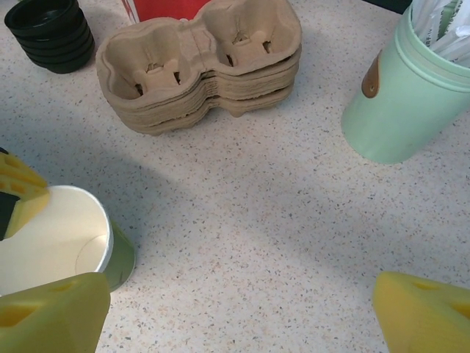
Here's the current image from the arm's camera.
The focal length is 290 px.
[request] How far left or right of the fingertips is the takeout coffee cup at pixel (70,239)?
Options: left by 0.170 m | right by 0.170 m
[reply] left by 0.170 m
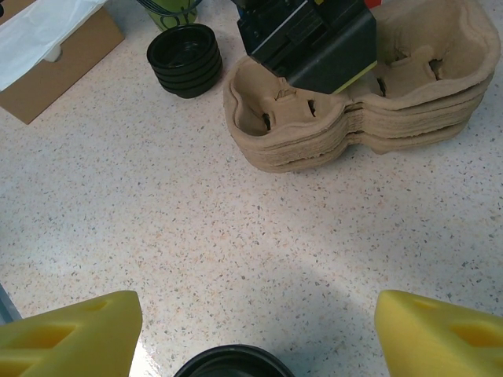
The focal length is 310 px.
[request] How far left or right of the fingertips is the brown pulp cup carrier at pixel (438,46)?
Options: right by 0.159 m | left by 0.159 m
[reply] right by 0.159 m
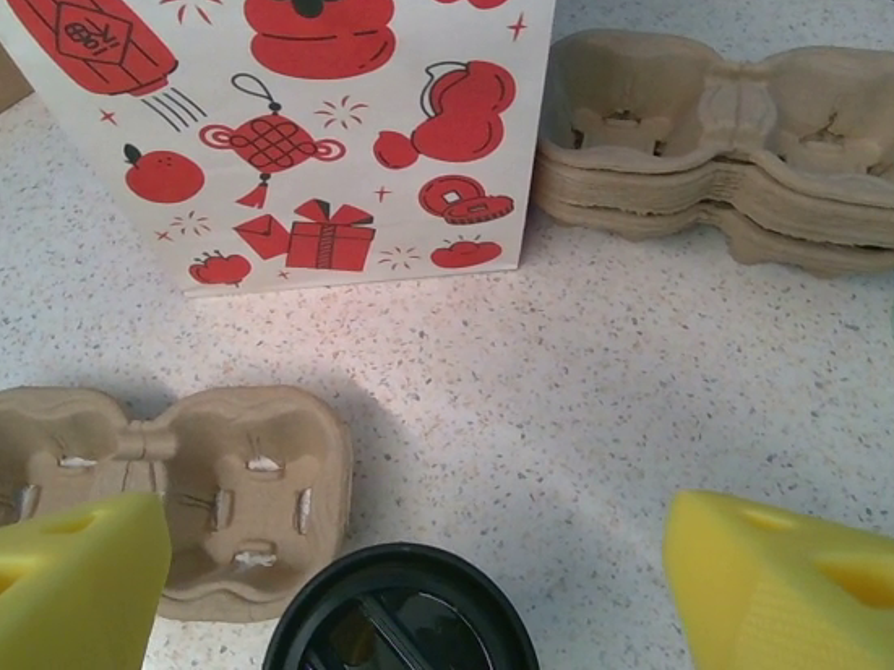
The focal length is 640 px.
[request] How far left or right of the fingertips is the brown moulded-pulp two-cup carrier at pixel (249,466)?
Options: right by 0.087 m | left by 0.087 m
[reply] left by 0.087 m
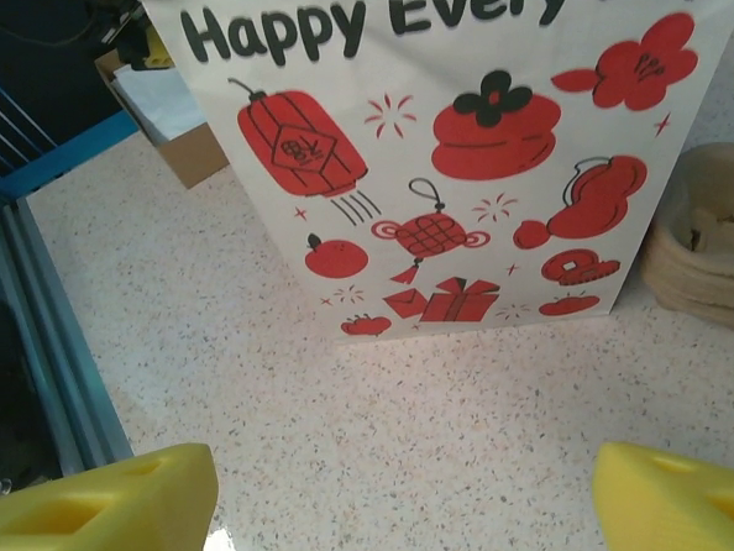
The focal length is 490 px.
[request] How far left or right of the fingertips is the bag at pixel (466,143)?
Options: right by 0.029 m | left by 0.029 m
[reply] right by 0.029 m
